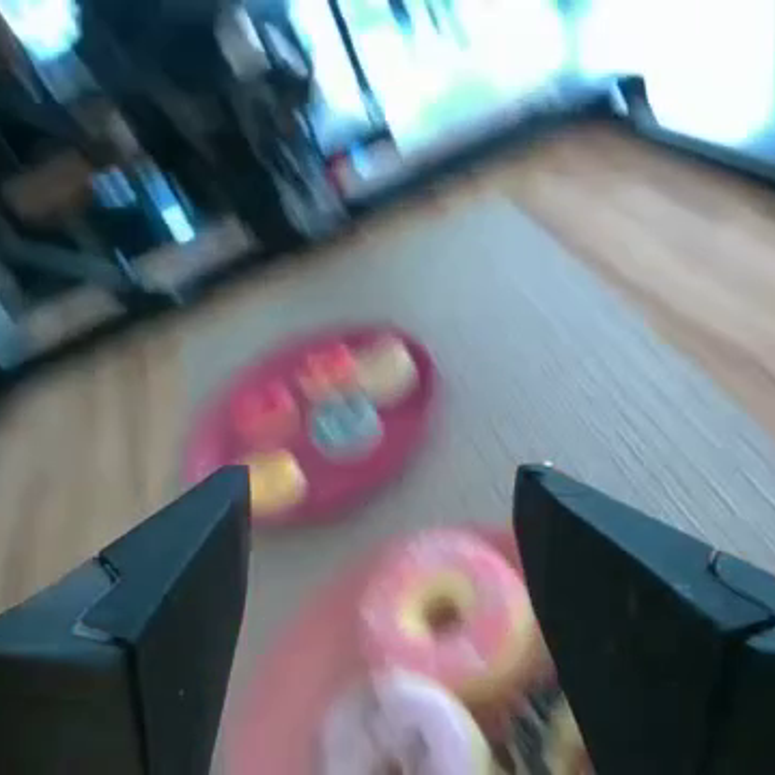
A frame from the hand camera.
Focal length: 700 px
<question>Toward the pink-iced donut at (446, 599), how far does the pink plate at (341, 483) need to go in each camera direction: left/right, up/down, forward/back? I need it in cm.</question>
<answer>4.8 to the right, then 3.8 down, then 12.7 back</answer>
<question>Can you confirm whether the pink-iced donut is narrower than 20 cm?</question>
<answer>Yes</answer>
